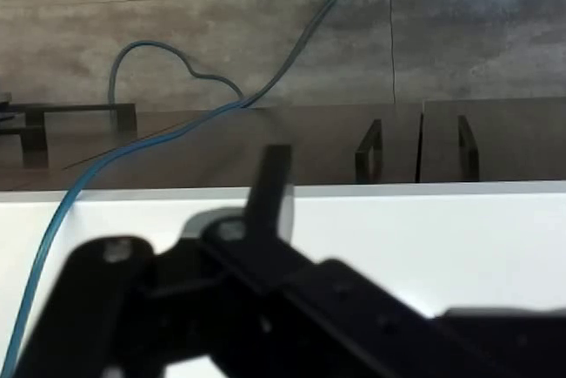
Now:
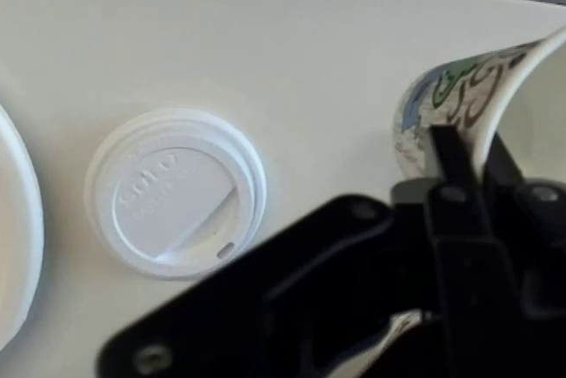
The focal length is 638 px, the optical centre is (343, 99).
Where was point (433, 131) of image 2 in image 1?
moved
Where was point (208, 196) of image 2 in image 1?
hidden
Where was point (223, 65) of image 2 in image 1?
[406, 263]
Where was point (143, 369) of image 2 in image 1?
on the gripper
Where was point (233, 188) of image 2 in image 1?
hidden
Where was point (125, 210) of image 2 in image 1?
hidden
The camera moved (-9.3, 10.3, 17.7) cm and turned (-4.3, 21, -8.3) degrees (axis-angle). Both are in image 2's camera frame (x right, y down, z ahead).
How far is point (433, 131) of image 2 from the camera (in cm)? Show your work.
Match in image 1: it moved, so can't triangulate
Depth by eye: about 16.3 cm
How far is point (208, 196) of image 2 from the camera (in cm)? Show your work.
Match in image 1: hidden, so can't triangulate
Depth by eye: about 32.5 cm
